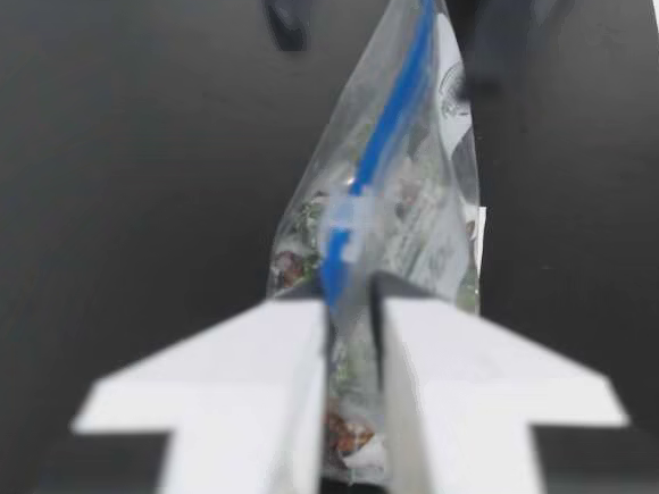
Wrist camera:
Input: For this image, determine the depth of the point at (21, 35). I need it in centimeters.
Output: 36.6 centimeters
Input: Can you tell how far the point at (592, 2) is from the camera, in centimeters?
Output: 39.4 centimeters
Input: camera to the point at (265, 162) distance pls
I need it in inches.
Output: 12.9 inches
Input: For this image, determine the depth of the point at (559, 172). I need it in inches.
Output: 13.0 inches
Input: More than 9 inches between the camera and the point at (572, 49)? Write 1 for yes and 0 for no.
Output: 1
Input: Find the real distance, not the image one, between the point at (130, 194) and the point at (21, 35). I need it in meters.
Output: 0.120 meters
